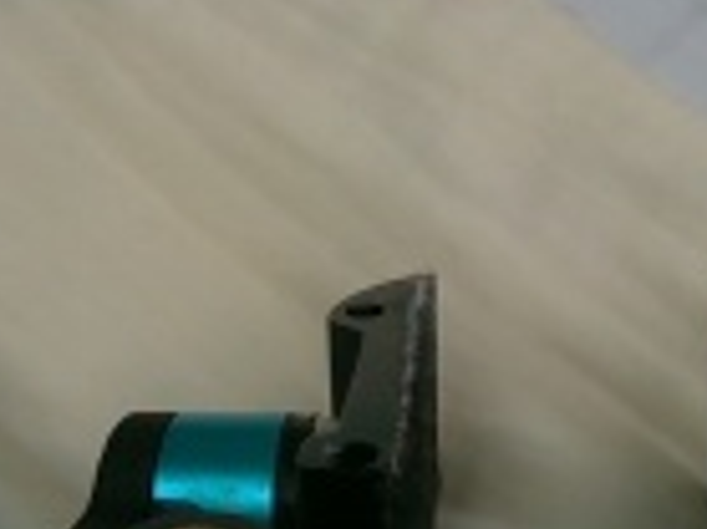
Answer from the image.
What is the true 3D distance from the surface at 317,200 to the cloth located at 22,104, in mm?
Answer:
41 mm
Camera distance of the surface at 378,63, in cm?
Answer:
15.2 cm
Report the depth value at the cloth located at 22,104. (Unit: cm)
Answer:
14.8 cm
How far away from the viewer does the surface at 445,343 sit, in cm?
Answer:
12.6 cm
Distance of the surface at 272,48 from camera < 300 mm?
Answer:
Yes
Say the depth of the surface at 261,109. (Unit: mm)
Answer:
145 mm
